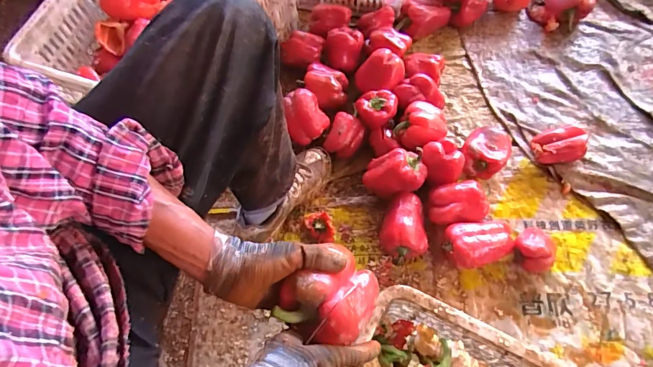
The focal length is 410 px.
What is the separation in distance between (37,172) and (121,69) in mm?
151

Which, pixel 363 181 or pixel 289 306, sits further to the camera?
pixel 363 181

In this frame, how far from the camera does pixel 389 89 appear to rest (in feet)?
2.936

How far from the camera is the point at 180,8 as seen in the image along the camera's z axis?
420 mm

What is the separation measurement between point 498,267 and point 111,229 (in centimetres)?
69.2

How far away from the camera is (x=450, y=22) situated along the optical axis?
1.063m

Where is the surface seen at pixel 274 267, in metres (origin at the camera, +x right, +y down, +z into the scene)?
(-0.052, 0.083, 0.405)

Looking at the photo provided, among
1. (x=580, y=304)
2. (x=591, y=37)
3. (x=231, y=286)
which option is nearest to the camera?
(x=231, y=286)

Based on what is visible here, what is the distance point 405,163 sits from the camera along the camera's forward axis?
0.779 metres

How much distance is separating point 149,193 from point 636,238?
889 millimetres

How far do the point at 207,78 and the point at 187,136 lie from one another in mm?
63

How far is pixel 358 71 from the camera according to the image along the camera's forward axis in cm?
90.6

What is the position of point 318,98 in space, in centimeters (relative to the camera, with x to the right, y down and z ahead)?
(-1.7, -19.6, 93.5)

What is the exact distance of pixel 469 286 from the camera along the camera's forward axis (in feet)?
2.550

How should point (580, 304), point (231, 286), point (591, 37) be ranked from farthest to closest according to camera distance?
point (591, 37) > point (580, 304) > point (231, 286)

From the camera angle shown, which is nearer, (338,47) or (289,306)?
(289,306)

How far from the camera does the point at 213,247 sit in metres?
0.404

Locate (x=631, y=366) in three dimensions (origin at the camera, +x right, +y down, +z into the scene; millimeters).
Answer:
(539, 323, 718)

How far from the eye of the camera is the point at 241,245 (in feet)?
1.339

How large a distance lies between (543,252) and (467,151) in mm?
246

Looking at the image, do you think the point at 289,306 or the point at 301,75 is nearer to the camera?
the point at 289,306

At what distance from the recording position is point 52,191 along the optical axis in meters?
0.320

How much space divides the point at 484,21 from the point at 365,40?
0.340 meters
